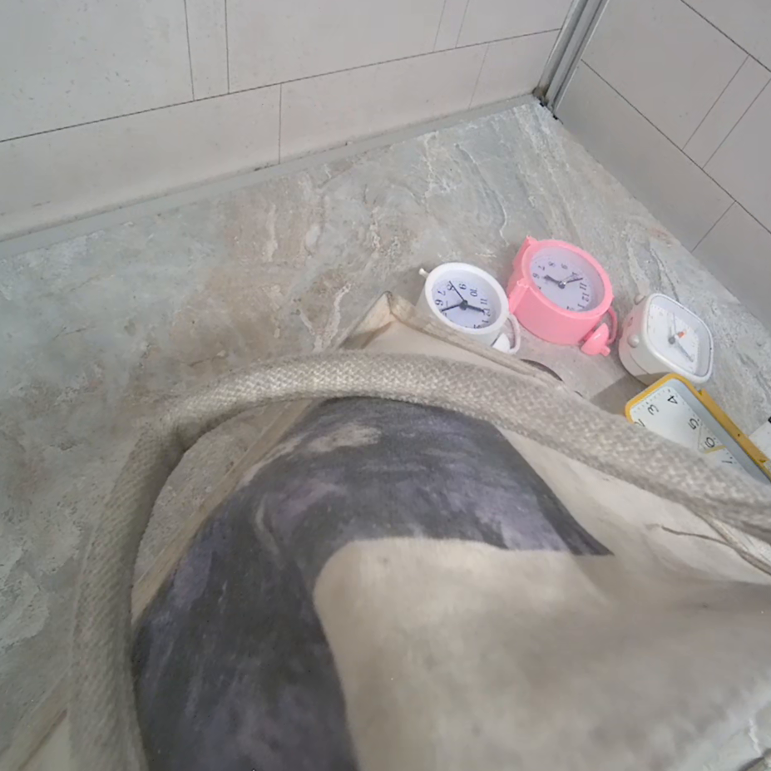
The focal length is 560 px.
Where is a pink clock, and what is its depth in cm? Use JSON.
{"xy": [560, 289], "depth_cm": 59.0}
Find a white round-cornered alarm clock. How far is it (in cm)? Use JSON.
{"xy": [665, 344], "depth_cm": 57.7}
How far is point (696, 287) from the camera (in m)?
0.687
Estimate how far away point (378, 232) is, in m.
0.600
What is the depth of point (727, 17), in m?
0.636
